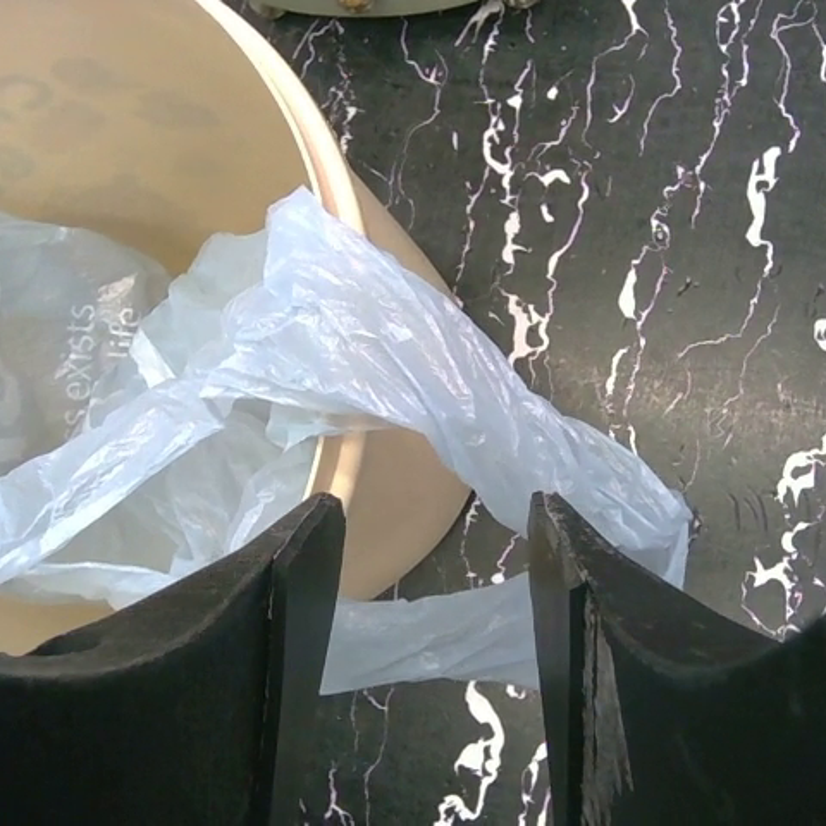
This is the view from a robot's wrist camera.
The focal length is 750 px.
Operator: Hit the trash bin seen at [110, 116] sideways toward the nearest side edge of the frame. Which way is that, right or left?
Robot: Left.
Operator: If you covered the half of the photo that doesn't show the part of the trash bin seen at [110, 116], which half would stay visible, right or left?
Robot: Left.
